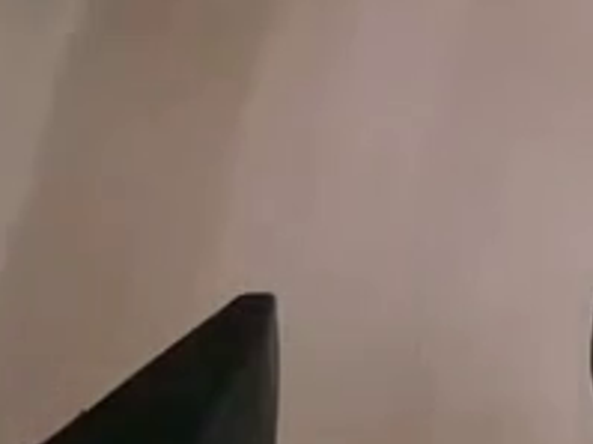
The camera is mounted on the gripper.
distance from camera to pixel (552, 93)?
0.236 meters
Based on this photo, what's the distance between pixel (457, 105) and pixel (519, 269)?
0.042 meters
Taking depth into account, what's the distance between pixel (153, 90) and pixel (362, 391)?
0.088 meters
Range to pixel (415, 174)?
0.234 meters
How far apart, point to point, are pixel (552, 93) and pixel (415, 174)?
0.040 meters
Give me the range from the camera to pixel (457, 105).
0.236 meters
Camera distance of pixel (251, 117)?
0.238 meters
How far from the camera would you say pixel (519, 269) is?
0.229 meters
